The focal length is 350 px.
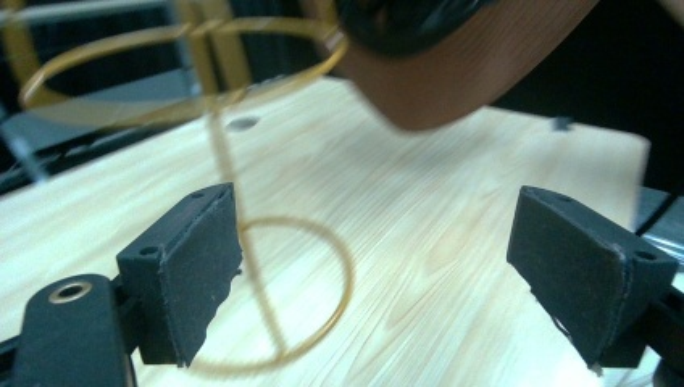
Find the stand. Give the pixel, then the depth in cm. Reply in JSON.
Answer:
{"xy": [220, 145], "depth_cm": 51.0}

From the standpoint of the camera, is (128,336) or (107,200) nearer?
(128,336)

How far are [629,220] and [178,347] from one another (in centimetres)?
38.9

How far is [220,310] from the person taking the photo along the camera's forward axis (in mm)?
271

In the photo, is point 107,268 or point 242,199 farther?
point 242,199

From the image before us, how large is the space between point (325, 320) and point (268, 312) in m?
0.045

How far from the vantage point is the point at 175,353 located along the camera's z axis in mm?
68

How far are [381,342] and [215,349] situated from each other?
0.381ft

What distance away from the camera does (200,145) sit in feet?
1.690

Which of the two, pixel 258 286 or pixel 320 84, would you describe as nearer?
pixel 258 286

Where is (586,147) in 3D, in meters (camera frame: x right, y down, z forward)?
(0.309, -0.059, 0.439)

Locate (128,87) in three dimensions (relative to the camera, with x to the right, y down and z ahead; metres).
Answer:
(-0.988, -0.490, 1.606)

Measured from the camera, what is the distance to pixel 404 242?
12.61 inches

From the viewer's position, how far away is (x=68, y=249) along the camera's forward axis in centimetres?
34.3

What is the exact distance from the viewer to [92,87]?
60.43 inches

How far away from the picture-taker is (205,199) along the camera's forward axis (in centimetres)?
8.5

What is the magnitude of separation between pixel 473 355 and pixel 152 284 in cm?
22.2

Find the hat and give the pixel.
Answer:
[468,73]

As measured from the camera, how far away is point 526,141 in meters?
0.465
